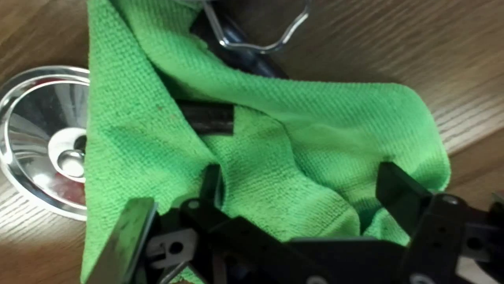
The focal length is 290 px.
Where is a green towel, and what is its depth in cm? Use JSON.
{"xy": [319, 130], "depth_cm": 14.4}
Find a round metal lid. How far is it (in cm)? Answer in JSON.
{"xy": [44, 94], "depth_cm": 14.2}
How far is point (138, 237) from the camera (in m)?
0.09
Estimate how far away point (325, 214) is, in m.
0.16
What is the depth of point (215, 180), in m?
0.14
